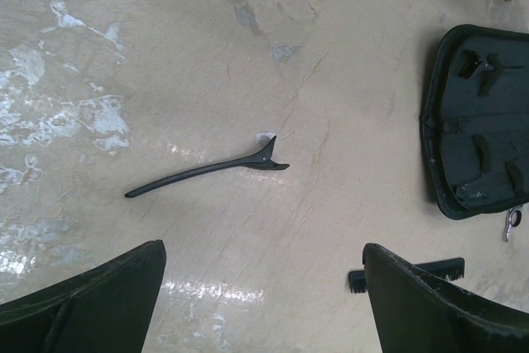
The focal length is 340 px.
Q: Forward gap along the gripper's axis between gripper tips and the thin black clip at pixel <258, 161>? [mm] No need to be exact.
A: 102
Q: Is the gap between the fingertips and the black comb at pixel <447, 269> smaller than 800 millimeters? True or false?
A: True.
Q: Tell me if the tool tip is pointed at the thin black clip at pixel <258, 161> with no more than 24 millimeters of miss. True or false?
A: False.
